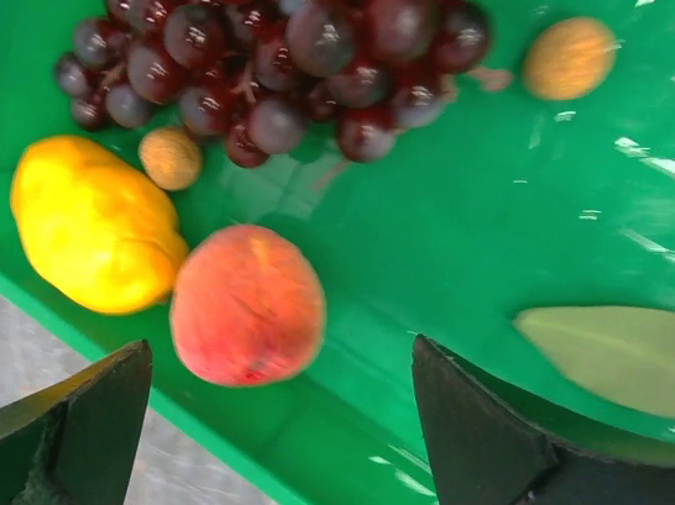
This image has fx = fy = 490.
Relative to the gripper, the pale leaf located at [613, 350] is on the right.
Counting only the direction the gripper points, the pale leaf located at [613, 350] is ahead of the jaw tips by 1.8 cm.
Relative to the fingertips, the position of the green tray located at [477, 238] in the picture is higher.
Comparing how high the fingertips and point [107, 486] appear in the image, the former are higher.
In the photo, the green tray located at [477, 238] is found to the right of the gripper.
